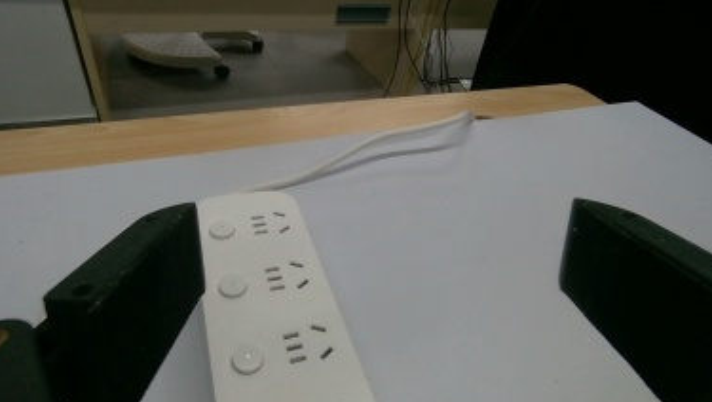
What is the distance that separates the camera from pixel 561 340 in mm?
267

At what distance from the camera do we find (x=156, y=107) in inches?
59.82

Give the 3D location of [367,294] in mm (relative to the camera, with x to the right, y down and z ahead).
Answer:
(7, 61, 268)

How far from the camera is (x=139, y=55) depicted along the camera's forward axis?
1.653 m

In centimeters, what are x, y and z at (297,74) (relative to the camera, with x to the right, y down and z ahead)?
(-27.7, -59.2, 191.4)

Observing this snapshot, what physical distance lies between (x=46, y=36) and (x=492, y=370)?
1.399m

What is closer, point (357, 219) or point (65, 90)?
point (357, 219)

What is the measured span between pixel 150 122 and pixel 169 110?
48.96 inches

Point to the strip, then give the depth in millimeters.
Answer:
(278, 317), 208 millimeters

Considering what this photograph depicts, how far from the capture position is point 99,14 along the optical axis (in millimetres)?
1143

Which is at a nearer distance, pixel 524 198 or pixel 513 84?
pixel 524 198

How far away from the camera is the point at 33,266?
237mm

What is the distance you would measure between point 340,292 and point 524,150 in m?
0.281

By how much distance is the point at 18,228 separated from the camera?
25.6 cm

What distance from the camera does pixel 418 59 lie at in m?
1.714

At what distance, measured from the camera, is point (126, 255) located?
0.072m

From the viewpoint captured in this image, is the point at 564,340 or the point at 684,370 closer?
the point at 684,370

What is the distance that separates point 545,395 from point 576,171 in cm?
26.2
